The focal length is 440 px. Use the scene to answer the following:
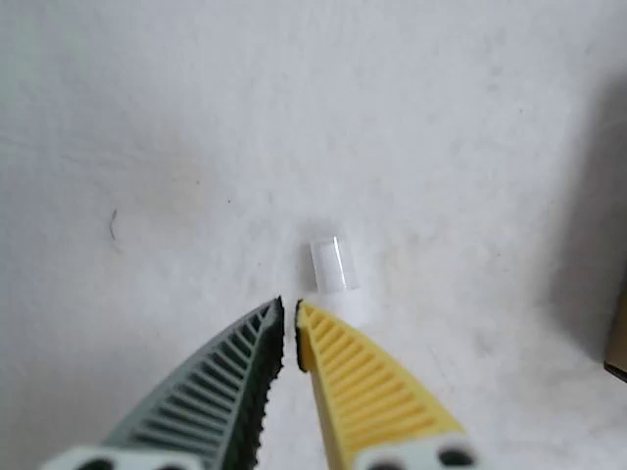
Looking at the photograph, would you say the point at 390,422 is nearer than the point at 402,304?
Yes

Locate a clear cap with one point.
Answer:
(332, 262)

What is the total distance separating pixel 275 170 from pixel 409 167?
2.45 inches

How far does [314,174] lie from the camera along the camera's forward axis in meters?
0.208

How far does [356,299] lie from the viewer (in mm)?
207

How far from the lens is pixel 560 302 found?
0.675 feet

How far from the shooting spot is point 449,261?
207 millimetres

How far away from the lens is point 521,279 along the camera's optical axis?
8.13 inches

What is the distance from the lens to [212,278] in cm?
20.7

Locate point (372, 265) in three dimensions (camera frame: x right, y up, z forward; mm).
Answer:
(31, -16, 207)

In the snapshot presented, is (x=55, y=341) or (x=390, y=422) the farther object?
(x=55, y=341)

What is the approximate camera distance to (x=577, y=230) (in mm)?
205

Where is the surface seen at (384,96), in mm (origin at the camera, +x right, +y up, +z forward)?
(36, 63, 207)

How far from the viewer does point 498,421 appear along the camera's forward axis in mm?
210

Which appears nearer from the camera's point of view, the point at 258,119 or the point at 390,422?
the point at 390,422

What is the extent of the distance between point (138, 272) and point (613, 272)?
220mm

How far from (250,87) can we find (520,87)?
125 millimetres

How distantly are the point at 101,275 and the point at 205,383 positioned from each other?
5.25 inches
